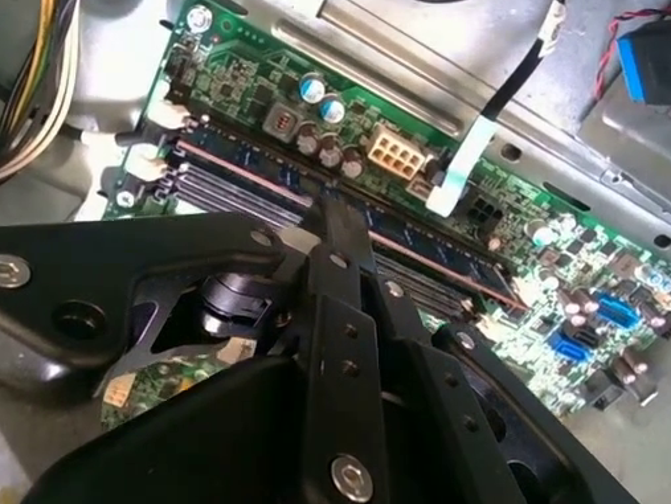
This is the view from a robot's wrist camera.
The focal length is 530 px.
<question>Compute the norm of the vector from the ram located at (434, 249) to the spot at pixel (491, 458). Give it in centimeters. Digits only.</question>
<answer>11.8</answer>
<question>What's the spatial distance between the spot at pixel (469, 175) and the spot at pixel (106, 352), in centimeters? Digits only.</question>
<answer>16.0</answer>
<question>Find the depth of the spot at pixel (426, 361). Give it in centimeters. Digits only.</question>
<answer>9.4</answer>
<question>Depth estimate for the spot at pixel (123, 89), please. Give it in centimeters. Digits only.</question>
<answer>18.5</answer>
